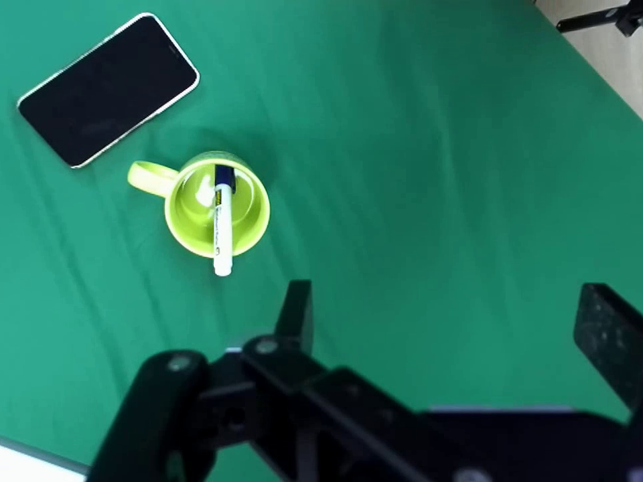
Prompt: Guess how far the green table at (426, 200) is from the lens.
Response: 0.562m.

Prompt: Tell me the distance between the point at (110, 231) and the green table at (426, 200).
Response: Around 0.337m.

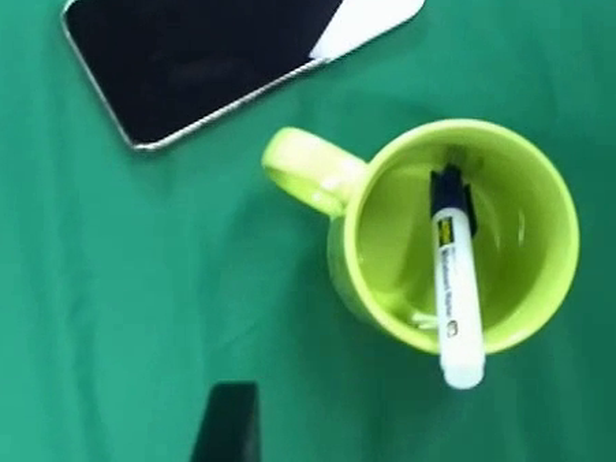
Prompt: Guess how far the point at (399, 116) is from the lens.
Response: 0.453m.

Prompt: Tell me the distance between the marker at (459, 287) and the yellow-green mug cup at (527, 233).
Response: Around 0.060m.

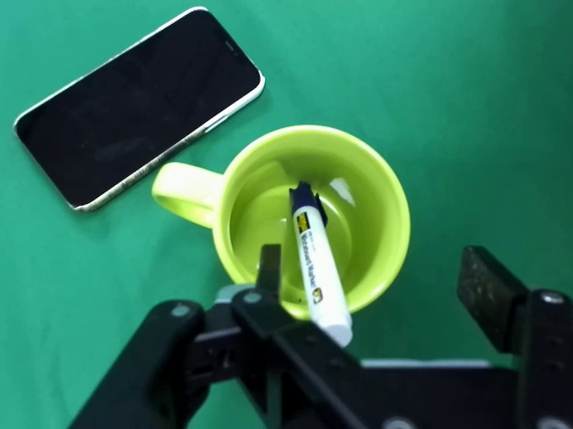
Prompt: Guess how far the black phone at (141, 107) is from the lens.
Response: 0.280m.

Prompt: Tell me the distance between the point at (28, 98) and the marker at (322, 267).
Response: Around 0.223m.

